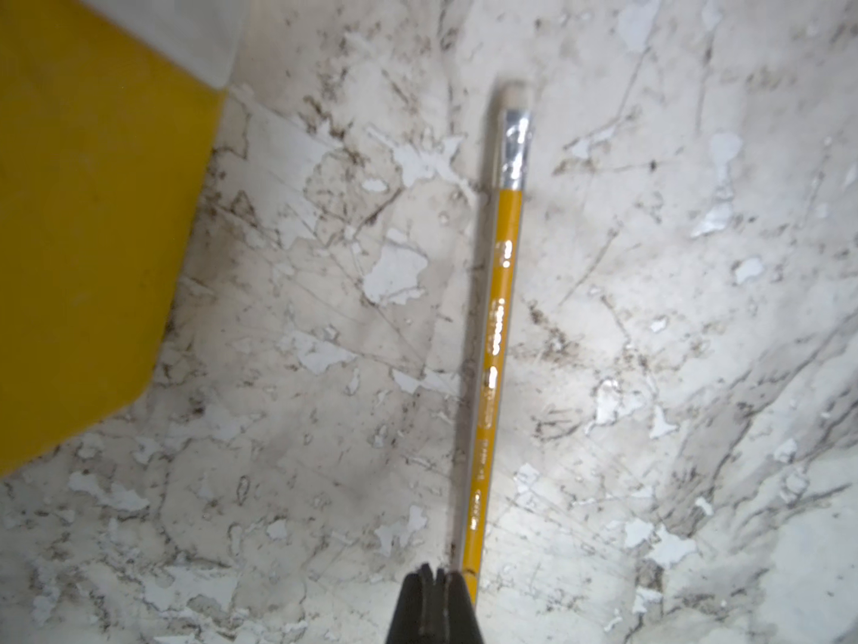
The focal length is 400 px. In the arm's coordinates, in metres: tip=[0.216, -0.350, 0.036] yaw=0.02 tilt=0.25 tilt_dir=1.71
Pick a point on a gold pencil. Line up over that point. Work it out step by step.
Gold pencil: at (515, 128)
Spot straight below the gripper: (430, 530)
Gap right in the image ~ 0.020 m
Gap up in the image ~ 0.099 m
Image right, in the arm's axes = (cos(yaw), sin(yaw)) = (cos(0.02), sin(0.02)) = (1.000, 0.020)
Image up, in the arm's axes = (-sin(yaw), cos(yaw)) = (-0.020, 1.000)
Move = gap right * image right + gap up * image up = 0.020 * (1.000, 0.020) + 0.099 * (-0.020, 1.000) = (0.018, 0.099) m
Target = tip + move = (0.216, -0.350) + (0.018, 0.099) = (0.234, -0.251) m
Length of the move = sqrt(0.018**2 + 0.099**2) = 0.101 m
Lined up before moving (within 0.02 m)? 0.101 >= 0.02, so no
